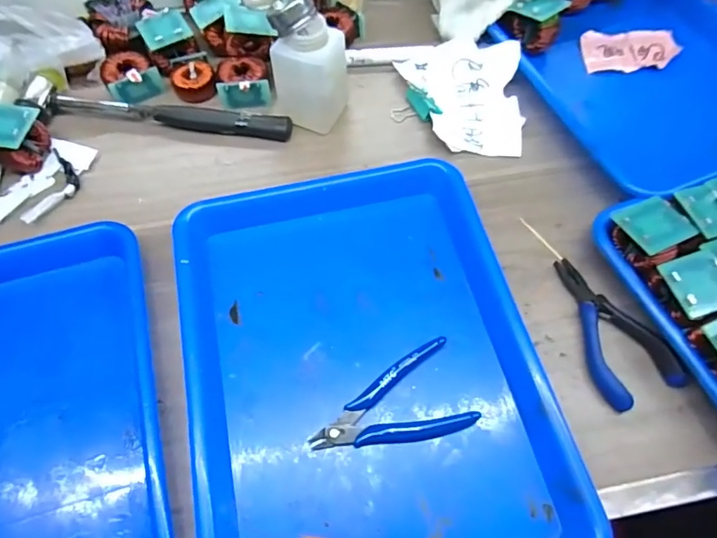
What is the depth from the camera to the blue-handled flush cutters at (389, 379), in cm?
34.4
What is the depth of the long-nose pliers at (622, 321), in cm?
37.0
